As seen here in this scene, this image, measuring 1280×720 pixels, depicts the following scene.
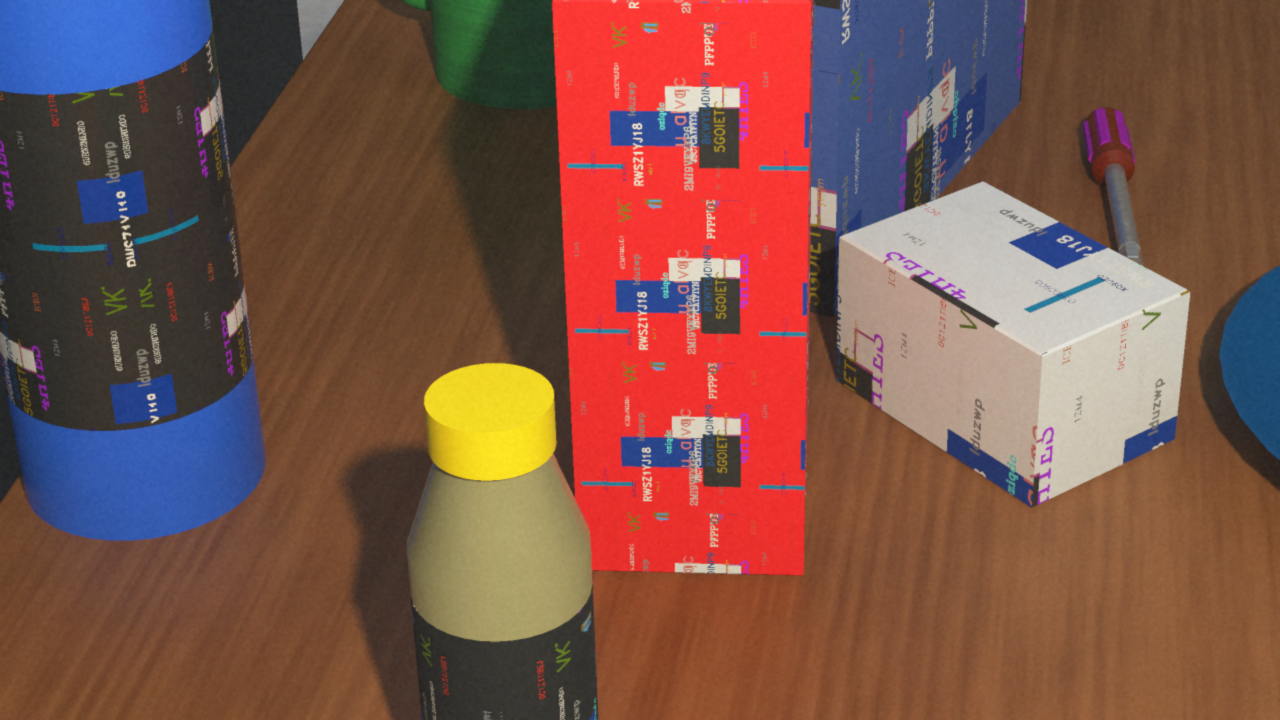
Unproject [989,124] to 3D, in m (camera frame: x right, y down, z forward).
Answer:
(0.137, -0.092, 0.970)

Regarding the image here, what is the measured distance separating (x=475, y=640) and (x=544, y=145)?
42.6 centimetres

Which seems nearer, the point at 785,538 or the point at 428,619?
the point at 428,619

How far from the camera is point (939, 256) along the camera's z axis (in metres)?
0.781

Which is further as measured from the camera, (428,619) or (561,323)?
(561,323)

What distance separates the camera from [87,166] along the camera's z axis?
0.690m

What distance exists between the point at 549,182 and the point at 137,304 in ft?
0.874

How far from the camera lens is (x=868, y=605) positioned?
0.719 m

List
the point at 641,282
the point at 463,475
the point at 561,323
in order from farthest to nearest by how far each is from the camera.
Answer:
the point at 561,323 > the point at 641,282 > the point at 463,475

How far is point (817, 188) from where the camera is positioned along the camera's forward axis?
83.6cm

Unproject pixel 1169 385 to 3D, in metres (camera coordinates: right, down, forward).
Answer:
(0.166, 0.008, 0.774)

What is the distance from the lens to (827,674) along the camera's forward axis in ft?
2.272

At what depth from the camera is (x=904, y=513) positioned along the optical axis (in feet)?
2.487

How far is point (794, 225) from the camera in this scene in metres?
0.670

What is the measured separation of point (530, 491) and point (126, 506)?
22.1 cm

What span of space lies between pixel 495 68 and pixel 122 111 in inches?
13.00

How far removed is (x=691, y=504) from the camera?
721 millimetres
